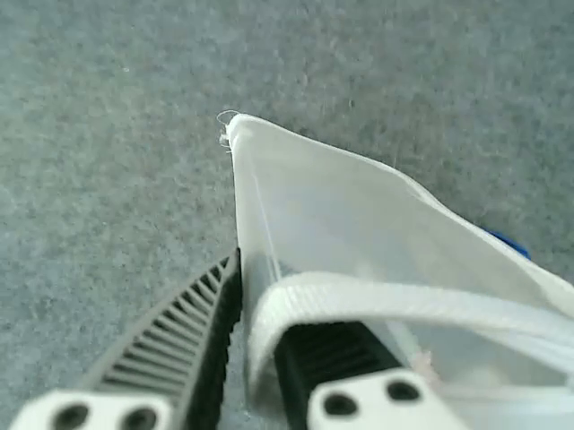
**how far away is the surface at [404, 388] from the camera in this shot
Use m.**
The surface at [404, 388] sits about 0.075 metres away.

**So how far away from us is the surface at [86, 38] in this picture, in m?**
Looks like 0.337 metres.

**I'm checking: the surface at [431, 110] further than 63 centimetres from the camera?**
No.

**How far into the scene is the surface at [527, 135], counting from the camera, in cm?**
Roughly 33.1 centimetres.

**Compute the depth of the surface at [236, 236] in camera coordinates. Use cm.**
About 29.8 centimetres from the camera.

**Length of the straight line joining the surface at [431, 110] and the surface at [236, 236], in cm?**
It's about 19.1 centimetres.

